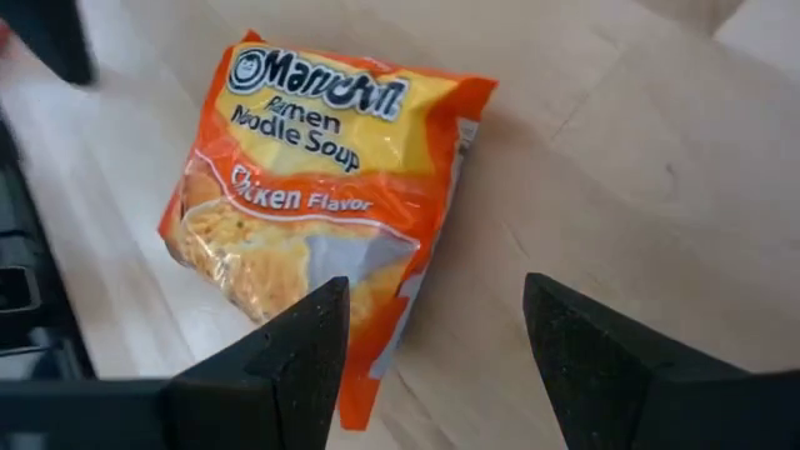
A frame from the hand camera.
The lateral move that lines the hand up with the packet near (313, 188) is 0.041 m to the left.
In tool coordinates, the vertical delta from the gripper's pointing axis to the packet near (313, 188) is 0.018 m up.
